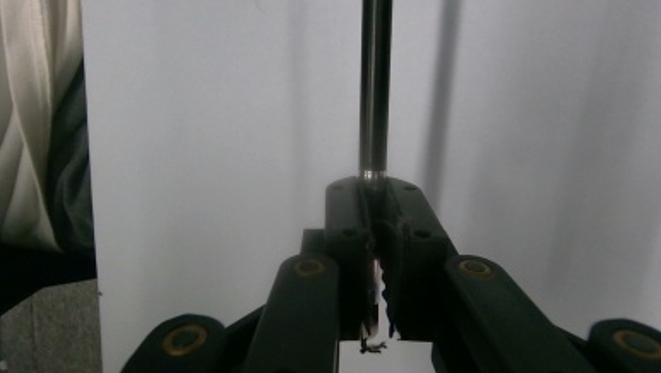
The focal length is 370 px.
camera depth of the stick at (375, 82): 8 cm
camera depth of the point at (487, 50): 16 cm
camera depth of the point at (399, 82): 17 cm
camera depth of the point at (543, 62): 16 cm
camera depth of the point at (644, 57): 15 cm
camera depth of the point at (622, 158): 16 cm
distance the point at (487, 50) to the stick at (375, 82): 10 cm
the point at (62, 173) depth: 26 cm
